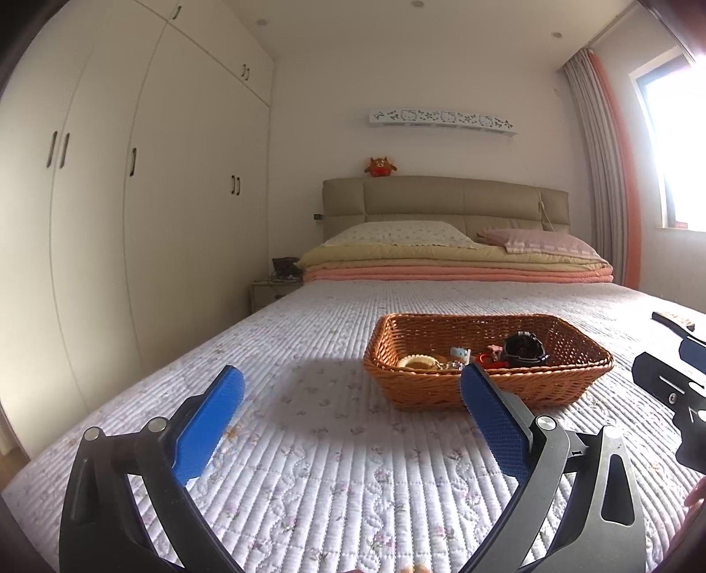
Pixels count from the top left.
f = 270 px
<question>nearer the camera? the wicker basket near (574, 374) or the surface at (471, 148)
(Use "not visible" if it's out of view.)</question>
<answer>wicker basket near (574, 374)</answer>
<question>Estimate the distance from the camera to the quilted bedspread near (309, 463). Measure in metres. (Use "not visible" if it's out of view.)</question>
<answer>0.191</answer>
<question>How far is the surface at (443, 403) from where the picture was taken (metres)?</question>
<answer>0.245</answer>
